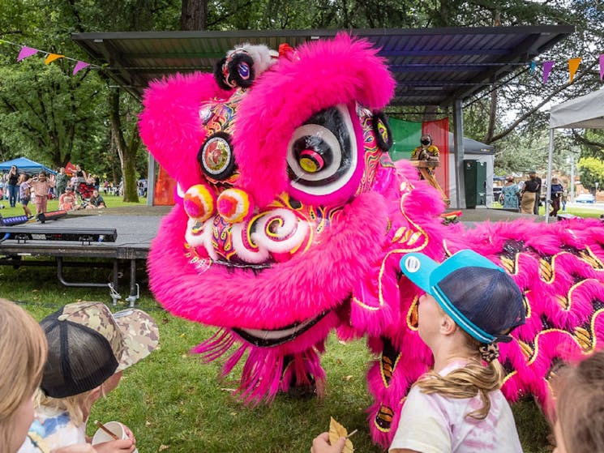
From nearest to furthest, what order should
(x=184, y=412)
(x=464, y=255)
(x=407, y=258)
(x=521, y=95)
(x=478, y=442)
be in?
(x=478, y=442) → (x=464, y=255) → (x=407, y=258) → (x=184, y=412) → (x=521, y=95)

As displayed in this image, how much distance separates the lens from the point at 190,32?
8.27 metres

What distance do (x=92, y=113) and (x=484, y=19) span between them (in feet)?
66.9

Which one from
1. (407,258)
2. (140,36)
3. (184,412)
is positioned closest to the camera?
(407,258)

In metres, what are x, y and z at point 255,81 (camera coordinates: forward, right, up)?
(2.09, -0.19, 0.59)

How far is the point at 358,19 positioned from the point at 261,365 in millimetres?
10084

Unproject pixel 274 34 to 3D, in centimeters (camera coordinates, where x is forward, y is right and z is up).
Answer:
(820, -44, 304)

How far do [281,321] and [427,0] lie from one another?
11273 millimetres

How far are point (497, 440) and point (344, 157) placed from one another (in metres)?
1.16

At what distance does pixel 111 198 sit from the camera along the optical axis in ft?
96.5

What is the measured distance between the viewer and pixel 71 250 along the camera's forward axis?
5.39 meters

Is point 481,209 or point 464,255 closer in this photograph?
point 464,255

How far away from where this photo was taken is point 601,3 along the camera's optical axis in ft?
38.2

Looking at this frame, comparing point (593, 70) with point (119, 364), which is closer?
point (119, 364)

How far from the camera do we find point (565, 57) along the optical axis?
42.7 ft

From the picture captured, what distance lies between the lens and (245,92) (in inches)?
85.4

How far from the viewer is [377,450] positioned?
9.03 ft

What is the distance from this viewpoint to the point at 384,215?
2021mm

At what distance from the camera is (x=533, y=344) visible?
2199mm

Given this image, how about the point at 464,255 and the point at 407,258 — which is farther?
the point at 407,258

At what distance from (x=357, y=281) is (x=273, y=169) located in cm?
52

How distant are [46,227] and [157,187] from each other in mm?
7702

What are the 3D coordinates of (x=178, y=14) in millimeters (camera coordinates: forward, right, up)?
(13688, -3248, 5598)
